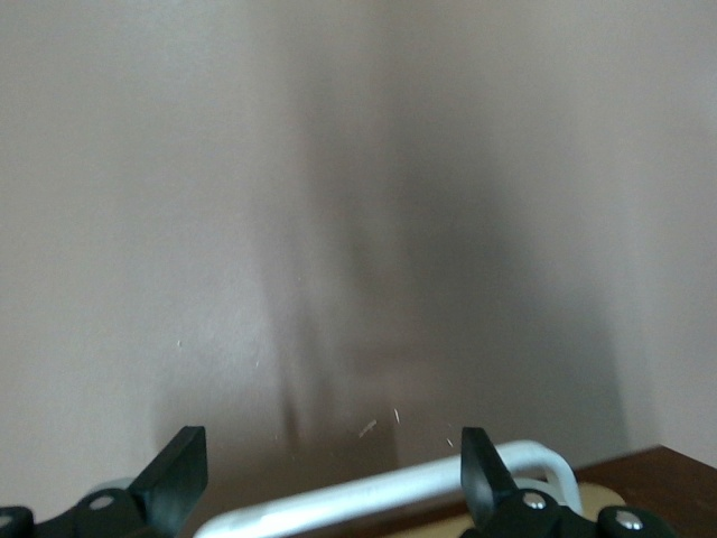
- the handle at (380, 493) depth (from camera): 19.8 cm
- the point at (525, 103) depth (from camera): 35.3 cm
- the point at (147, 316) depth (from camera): 30.9 cm
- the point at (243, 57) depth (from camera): 32.2 cm
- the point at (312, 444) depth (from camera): 32.4 cm
